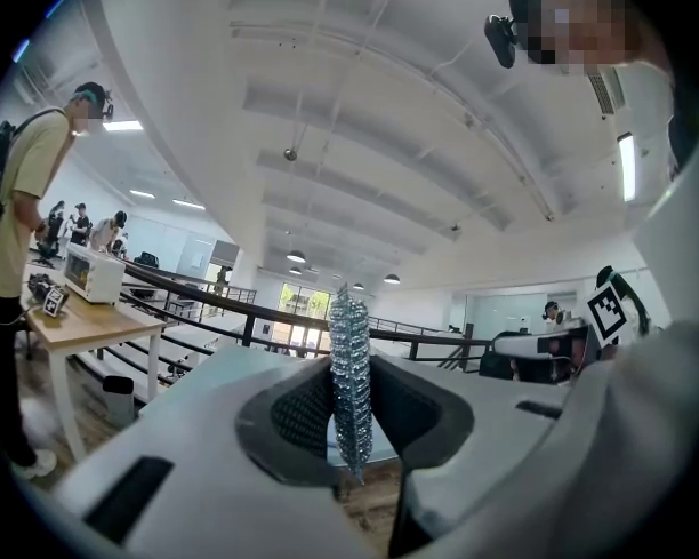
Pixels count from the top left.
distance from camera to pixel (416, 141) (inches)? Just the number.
87.0
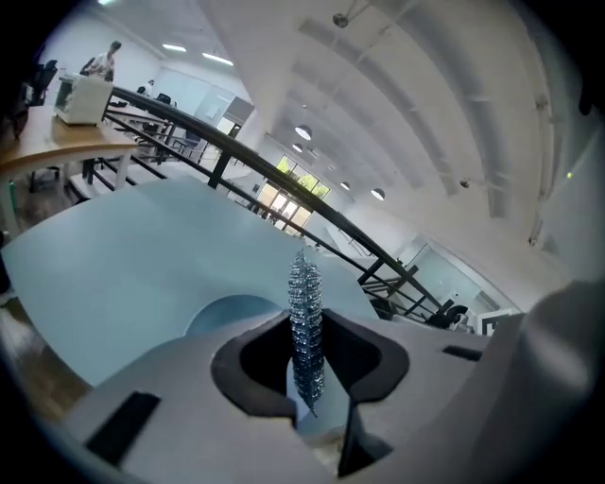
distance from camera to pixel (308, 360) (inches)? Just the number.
3.3
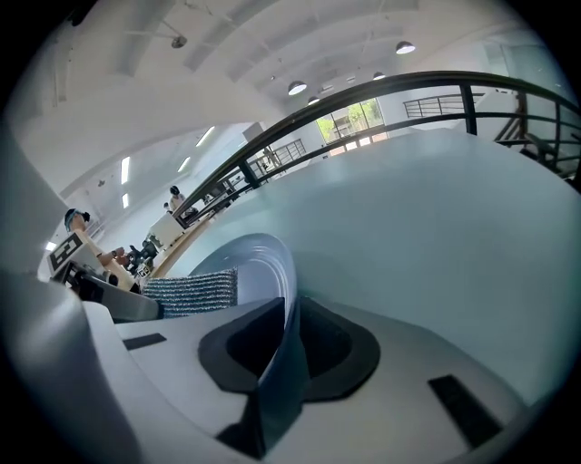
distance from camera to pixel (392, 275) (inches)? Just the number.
4.3
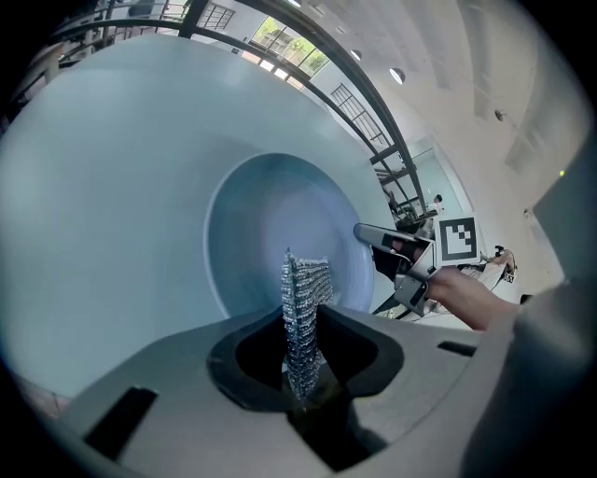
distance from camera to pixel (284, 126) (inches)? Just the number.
10.1
